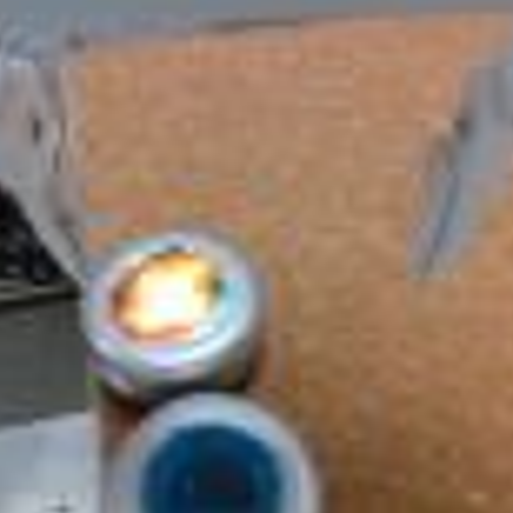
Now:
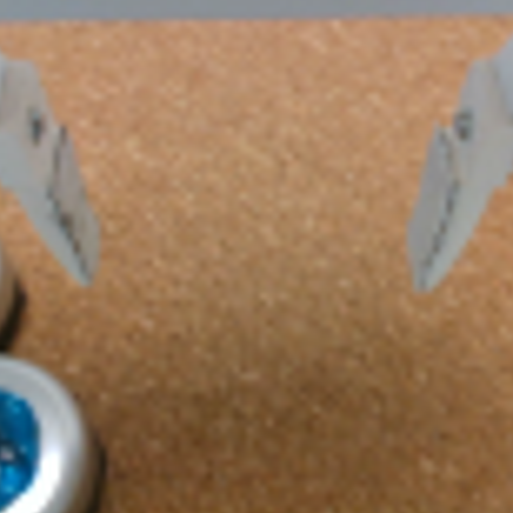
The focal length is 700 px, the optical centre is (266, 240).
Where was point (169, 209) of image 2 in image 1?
[408, 297]
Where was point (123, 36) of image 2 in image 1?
[387, 124]
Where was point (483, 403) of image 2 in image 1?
out of view
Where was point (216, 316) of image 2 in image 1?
[441, 418]
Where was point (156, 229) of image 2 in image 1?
[392, 314]
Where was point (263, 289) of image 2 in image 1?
[494, 404]
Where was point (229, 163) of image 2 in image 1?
[475, 266]
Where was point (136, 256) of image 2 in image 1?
[369, 335]
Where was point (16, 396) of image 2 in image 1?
[262, 443]
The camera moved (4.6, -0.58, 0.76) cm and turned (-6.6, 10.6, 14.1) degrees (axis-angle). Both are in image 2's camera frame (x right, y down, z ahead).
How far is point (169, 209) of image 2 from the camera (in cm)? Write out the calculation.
Match in image 1: (408, 297)
Lens distortion: small
Without the rotation = (408, 297) rotated by (6.6, -10.6, -14.1) degrees = (277, 197)
Parallax in x = 277 - 169 = 108 px
Pixels from centre = 277 - 266 = 11 px
Depth = (focal length * move right - pixels from centre * move ahead) / parallax = (700 * 4.6 - 11 * 0.76) / 108 = (3220 - 8.36) / 108 = 3211.64 / 108 = 29.7 cm
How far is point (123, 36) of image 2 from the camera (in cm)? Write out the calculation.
Match in image 1: (387, 124)
Lens distortion: small
Without the rotation = (387, 124) rotated by (6.6, -10.6, -14.1) degrees = (217, 31)
Parallax in x = 217 - 123 = 94 px
Pixels from centre = 217 - 266 = -49 px
Depth = (focal length * move right - pixels from centre * move ahead) / parallax = (700 * 4.6 - (-49) * 0.76) / 94 = (3220 - (-37.24)) / 94 = 3257.24 / 94 = 34.7 cm
